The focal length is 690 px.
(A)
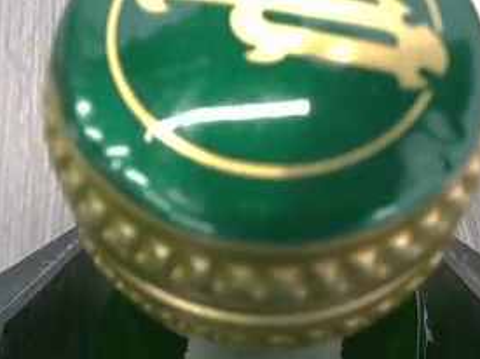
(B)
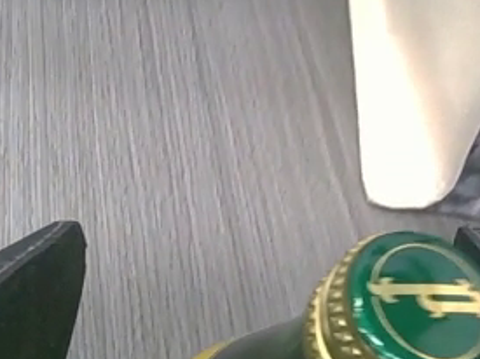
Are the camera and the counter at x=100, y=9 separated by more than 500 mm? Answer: nope
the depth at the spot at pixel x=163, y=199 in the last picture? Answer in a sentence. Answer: The camera sees the spot at pixel x=163, y=199 in the last picture at a depth of 317 mm.
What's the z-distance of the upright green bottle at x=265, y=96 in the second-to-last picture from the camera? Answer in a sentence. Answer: From where the picture was taken, the upright green bottle at x=265, y=96 in the second-to-last picture is about 69 mm away.
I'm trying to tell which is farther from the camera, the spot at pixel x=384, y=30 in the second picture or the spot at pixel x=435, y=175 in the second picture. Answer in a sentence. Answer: Of the spot at pixel x=384, y=30 in the second picture and the spot at pixel x=435, y=175 in the second picture, the more distant from the viewpoint is the spot at pixel x=384, y=30 in the second picture.
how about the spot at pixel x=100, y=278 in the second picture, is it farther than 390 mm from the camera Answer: nope
